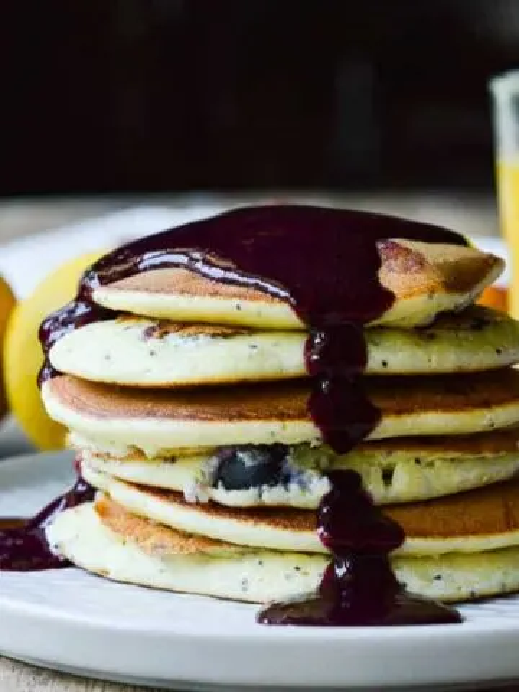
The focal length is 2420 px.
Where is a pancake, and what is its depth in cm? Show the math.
Position in the image: (257, 309)
Edges: (98, 303), (502, 268)
Size in pixels = sqrt((502 - 98)**2 + (303 - 268)**2) = 406 px
Physical size ~ 9.0 cm
Distance from the camera = focal length * physical size / size in pixels = 2420 * 9.0 / 406 = 53.6 cm
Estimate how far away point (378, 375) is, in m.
0.54
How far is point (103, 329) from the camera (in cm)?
55.8
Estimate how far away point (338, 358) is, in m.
0.52
